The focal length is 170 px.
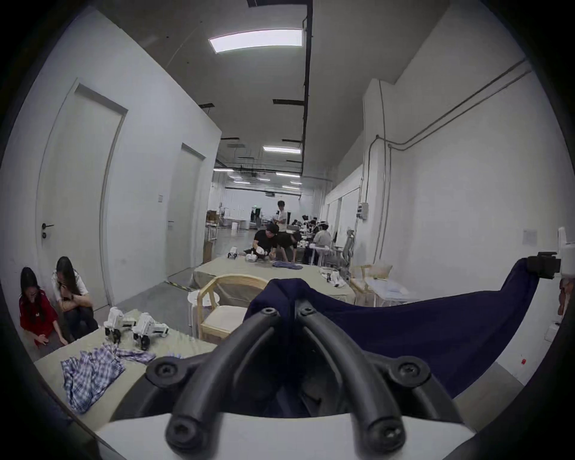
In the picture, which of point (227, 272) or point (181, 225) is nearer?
point (227, 272)

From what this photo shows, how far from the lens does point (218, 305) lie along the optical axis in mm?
1338

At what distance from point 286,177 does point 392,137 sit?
4.859 metres

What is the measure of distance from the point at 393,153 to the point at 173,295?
4.959 metres

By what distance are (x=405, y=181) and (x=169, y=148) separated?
4393mm

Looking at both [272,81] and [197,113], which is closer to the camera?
[197,113]

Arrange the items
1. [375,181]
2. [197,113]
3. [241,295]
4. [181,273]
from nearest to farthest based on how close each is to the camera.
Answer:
[241,295]
[197,113]
[181,273]
[375,181]

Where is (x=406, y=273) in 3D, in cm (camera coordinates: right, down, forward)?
(226.3, 81.9, 266.5)

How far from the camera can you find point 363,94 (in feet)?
11.854

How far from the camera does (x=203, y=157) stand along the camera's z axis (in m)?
2.989

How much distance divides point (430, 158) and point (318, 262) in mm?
3215

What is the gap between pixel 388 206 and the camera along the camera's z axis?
3.190 metres

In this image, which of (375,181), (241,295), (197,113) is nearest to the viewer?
(241,295)

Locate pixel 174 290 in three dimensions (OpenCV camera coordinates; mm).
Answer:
(-1742, 927, 2149)

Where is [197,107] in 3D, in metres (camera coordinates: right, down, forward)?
(-1.611, -2.216, 2.255)

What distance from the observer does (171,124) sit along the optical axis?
1.808 meters

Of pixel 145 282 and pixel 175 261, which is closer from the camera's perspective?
pixel 145 282

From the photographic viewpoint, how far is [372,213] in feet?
11.111

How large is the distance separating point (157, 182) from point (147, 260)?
1121mm

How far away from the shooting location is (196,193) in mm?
3071

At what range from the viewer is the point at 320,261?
3.831m

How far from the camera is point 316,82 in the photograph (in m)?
3.530

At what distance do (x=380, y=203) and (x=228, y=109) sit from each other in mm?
5911
